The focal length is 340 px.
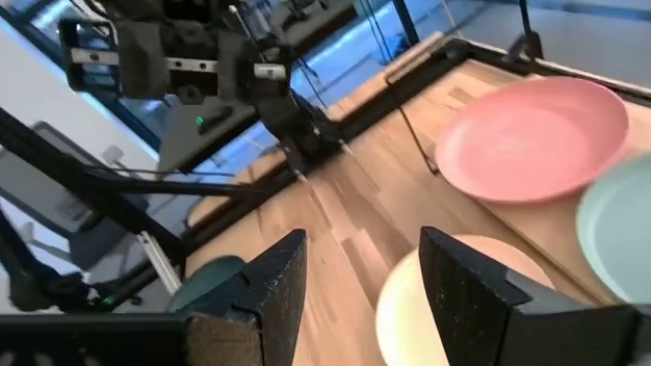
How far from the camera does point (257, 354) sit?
0.190 feet

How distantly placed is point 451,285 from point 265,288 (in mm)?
45

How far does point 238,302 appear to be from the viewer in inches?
2.40

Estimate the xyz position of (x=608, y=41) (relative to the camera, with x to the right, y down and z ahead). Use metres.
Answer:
(1.465, -0.735, 1.708)

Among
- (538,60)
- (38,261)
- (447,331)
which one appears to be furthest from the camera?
(38,261)

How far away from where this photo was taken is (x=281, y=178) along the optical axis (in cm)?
72.2

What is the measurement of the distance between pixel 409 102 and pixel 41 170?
66.2 centimetres

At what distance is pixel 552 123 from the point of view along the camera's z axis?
401 millimetres

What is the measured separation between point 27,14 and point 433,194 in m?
3.710

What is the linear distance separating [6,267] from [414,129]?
775 millimetres

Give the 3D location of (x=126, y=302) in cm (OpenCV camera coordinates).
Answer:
(-44.3, 26.5, 75.3)

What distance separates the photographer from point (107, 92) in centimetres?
27.1

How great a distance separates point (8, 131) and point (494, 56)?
80.7cm

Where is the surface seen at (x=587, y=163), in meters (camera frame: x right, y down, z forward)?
(0.273, -0.020, 0.345)

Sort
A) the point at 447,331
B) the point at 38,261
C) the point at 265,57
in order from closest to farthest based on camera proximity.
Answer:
the point at 447,331 < the point at 265,57 < the point at 38,261

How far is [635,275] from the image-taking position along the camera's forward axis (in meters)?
0.250

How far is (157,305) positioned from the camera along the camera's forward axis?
2.236ft

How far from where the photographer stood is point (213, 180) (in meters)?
0.918

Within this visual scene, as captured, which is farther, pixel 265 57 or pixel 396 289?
pixel 396 289

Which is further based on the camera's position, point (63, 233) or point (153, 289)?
point (63, 233)

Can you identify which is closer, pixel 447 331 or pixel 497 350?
pixel 497 350

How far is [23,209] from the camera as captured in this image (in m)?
2.029

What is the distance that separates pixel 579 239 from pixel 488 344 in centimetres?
28.4
